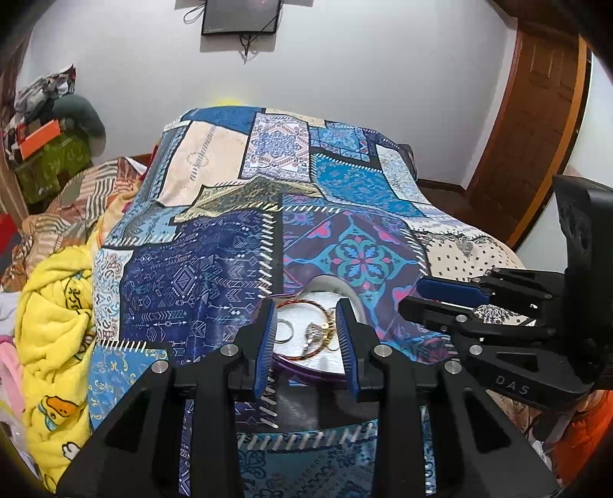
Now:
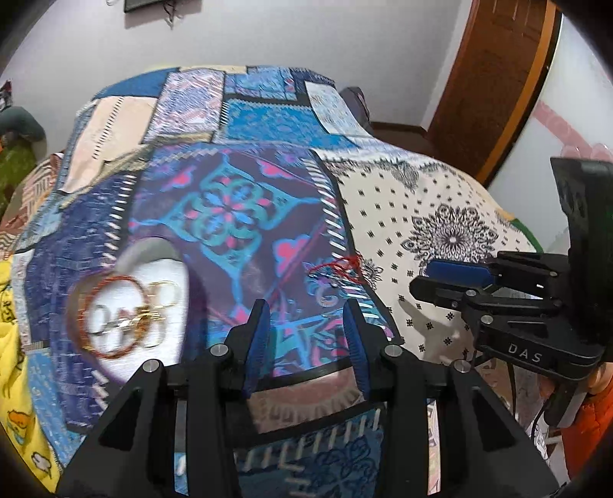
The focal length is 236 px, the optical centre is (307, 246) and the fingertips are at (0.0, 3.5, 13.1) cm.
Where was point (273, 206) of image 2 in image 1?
[392, 264]
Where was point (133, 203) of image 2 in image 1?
[283, 242]
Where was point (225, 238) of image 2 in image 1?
[362, 282]
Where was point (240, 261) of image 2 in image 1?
[374, 299]
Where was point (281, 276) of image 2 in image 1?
[397, 311]
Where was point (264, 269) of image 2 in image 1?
[388, 306]
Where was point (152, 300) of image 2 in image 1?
[333, 319]
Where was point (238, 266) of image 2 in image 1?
[372, 302]
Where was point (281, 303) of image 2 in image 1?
[397, 328]
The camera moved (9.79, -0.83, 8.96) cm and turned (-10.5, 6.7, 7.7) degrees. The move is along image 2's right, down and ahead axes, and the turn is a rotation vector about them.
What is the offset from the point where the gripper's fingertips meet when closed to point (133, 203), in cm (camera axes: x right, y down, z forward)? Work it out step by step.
Same point in image 1: (283, 242)
Lens distortion: too large to triangulate
Depth by eye ≈ 17.4 cm
Right of the camera ≈ -16.2 cm
Down from the camera ≈ -4.0 cm
Offset = (right, down, depth) - fingertips = (-16.2, -4.0, 17.4) - (0.0, 3.5, 13.1) = (-16.2, -7.5, 4.3) cm
Would the fingertips close on that exact spot? no
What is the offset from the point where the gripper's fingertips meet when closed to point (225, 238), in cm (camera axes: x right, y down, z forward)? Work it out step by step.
Same point in image 1: (362, 282)
Lens distortion: small
Corrected for the turn = (362, 282) rotated by (10.5, -6.7, -7.7) degrees = (335, 233)
Parallax in x = 335 - 225 = 110 px
Pixels from centre = 335 - 307 = 28 px
Depth = (focal length * move right - pixels from centre * move ahead) / parallax = (236 * 9.79 - 28 * 8.96) / 110 = (2310.44 - 250.88) / 110 = 2059.56 / 110 = 18.7 cm
Right of the camera ≈ -6.8 cm
Down from the camera ≈ -0.7 cm
Offset = (right, down, depth) - fingertips = (-6.8, -0.7, 18.7) - (0.0, 3.5, 13.1) = (-6.8, -4.2, 5.6) cm
Would the fingertips close on that exact spot? no
